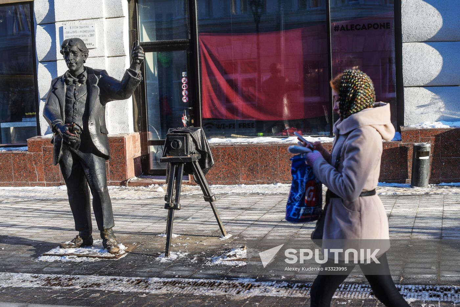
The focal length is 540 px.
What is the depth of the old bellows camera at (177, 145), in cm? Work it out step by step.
Edges: (163, 150), (196, 150)
Real size: about 35.0 cm
Size in the image = 196 - 163 = 33 px
Depth = focal length * real size / size in the image = 540 * 35.0 / 33 = 572.7 cm
